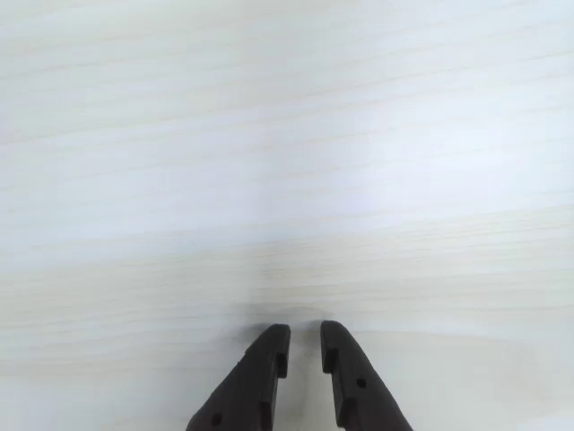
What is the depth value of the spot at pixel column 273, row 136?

About 0.124 m.

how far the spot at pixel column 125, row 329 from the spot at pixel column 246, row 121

~0.099 m

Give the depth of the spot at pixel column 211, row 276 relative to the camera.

0.126 m or so.

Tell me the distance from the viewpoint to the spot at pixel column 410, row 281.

The depth is 0.121 m.

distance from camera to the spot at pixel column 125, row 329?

Looks like 0.131 m.

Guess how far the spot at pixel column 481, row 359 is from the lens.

0.119 m or so.

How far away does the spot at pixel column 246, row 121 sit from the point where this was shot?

The spot at pixel column 246, row 121 sits about 0.124 m away.

